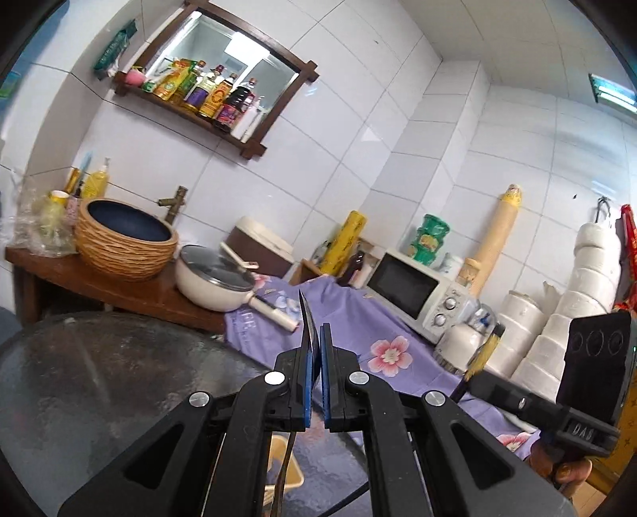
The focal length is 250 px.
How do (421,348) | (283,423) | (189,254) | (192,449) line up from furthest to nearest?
(421,348)
(189,254)
(283,423)
(192,449)

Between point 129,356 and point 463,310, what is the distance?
101.5 centimetres

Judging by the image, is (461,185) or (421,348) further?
(461,185)

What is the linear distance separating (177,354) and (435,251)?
3.571 feet

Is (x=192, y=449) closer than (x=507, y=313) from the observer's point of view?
Yes

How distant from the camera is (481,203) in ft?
3.73

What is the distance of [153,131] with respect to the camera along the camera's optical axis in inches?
27.54

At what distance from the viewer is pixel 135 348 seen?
0.39m

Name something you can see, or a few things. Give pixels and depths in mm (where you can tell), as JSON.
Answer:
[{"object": "purple floral cloth", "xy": [358, 338], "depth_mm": 925}, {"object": "lidded cream pan", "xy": [214, 282], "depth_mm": 663}, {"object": "glass table", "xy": [99, 381]}, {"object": "wooden counter", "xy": [120, 290], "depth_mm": 506}, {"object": "microwave", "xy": [414, 290], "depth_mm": 962}, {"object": "woven basin", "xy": [123, 242], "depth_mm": 479}]

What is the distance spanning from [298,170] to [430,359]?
39.82 inches

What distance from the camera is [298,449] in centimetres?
39.0

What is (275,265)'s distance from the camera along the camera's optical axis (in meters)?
1.00

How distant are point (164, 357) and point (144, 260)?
29.0cm

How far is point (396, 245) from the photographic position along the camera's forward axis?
1195 mm

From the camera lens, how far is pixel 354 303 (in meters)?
1.04

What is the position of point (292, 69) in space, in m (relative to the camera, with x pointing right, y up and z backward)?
(-0.122, 0.939, -0.872)

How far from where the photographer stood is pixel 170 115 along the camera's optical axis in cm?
70.6

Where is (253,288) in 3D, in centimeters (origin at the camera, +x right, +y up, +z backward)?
(-23.3, -7.4, -86.0)
